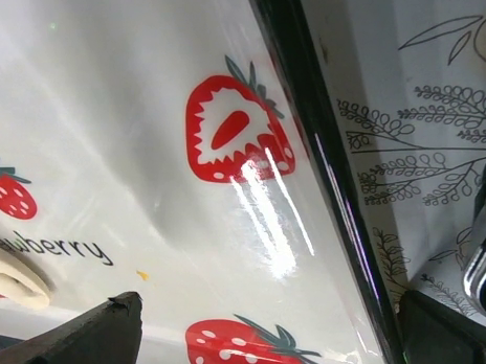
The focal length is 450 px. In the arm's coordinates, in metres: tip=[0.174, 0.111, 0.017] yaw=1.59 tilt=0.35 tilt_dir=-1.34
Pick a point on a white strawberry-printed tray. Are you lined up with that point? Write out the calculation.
White strawberry-printed tray: pixel (78, 113)
Going straight down, the gripper lands at: (283, 266)
Offset right in the image ≈ -0.062 m
Offset up in the image ≈ 0.049 m
Image right, in the arm's axes = (cos(yaw), sin(yaw)) = (cos(1.59), sin(1.59)) = (-0.019, 1.000)
Image up, in the arm's axes = (-sin(yaw), cos(yaw)) = (-1.000, -0.019)
Move = offset right * image right + offset up * image up = -0.062 * (-0.019, 1.000) + 0.049 * (-1.000, -0.019) = (-0.048, -0.063) m
New position = tip + move = (0.174, 0.111) + (-0.048, -0.063) = (0.126, 0.048) m
Length of the move = sqrt((-0.048)^2 + (-0.063)^2) = 0.079 m
Lined up (within 0.02 m)? 0.079 >= 0.02, so no
